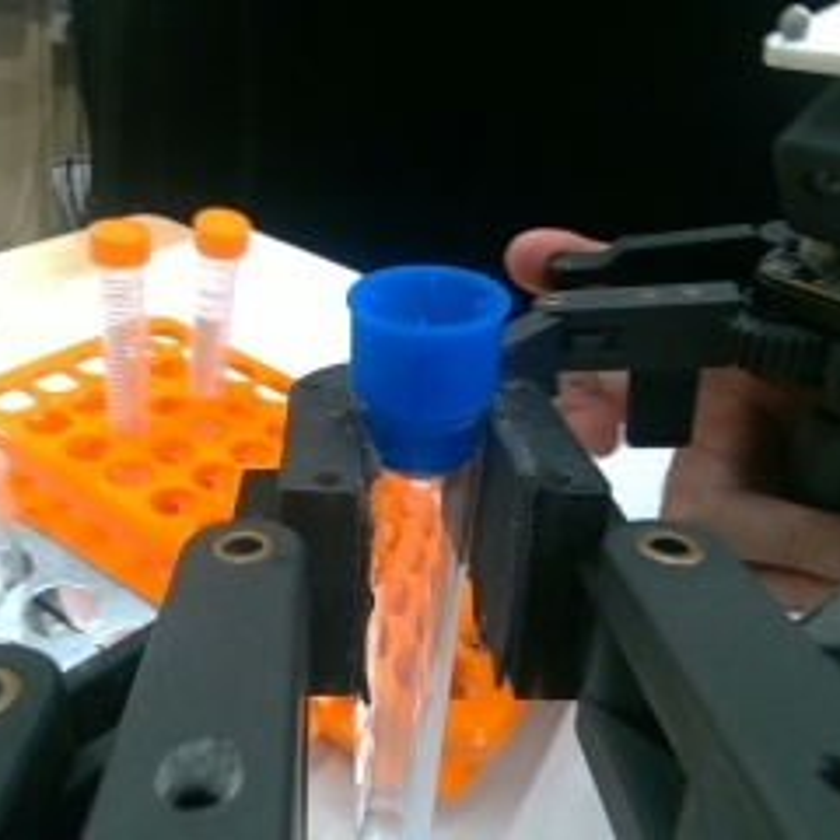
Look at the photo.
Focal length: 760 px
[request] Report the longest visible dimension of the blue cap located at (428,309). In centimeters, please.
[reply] It's 2.6 cm long.
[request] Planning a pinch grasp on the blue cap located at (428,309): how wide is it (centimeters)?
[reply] I'd say 1.7 cm.
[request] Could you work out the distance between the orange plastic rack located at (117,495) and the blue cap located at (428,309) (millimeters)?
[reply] Best guess: 198 mm.
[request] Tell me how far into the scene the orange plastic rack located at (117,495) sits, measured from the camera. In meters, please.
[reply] Around 0.269 m.
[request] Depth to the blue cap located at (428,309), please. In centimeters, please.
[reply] Maybe 9.6 cm.
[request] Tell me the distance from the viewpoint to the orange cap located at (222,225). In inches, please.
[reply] Around 11.2 in.
